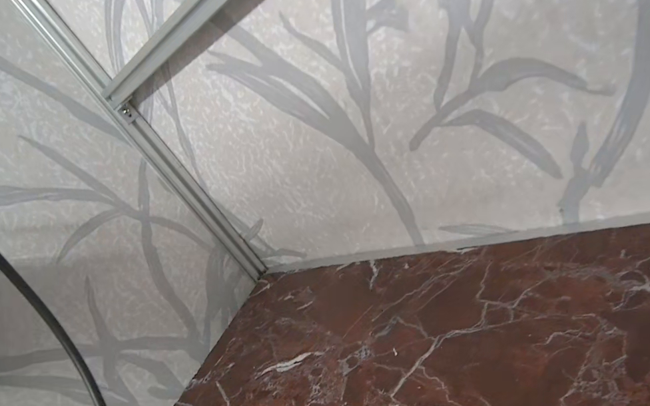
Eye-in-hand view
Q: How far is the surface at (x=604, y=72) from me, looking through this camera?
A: Along the camera's viewing axis, the surface at (x=604, y=72) is 17.2 in out.
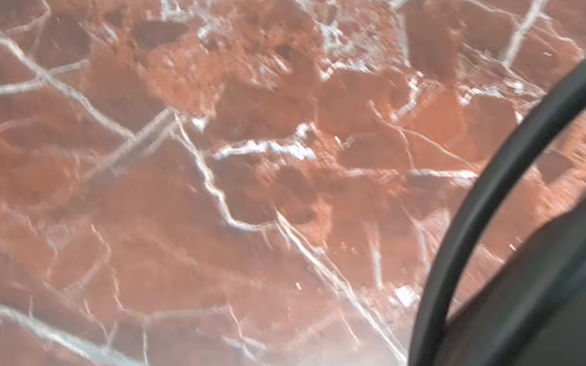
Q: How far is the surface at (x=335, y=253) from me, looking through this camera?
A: Along the camera's viewing axis, the surface at (x=335, y=253) is 11.9 in out.
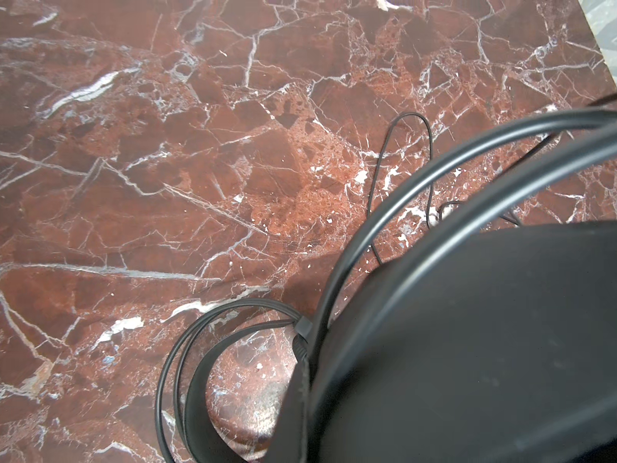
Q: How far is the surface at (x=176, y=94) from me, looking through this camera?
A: Along the camera's viewing axis, the surface at (x=176, y=94) is 14.1 in out.
